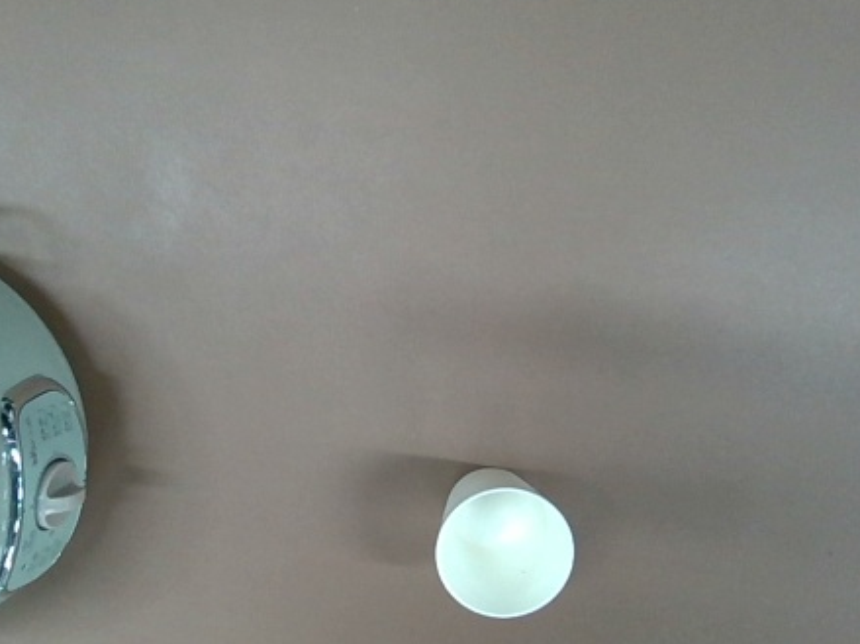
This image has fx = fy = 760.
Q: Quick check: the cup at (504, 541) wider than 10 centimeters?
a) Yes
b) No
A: b
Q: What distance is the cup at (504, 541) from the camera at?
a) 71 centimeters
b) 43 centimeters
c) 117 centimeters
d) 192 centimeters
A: b
